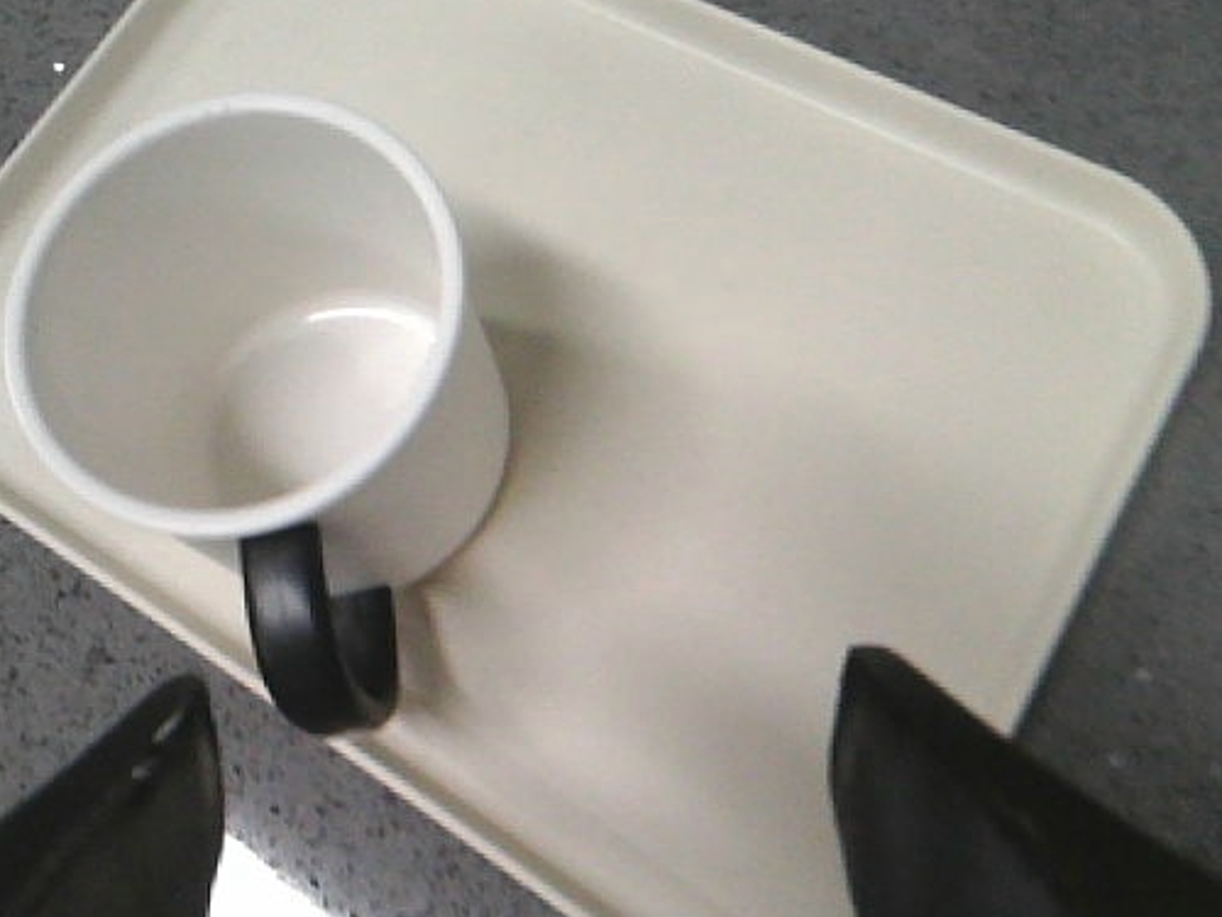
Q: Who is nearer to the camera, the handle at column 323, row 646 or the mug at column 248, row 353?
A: The handle.
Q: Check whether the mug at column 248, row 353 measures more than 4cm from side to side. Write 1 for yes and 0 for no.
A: 1
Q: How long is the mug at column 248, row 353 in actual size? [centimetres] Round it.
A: ~12cm.
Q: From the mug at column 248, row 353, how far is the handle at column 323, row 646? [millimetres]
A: ~105mm.
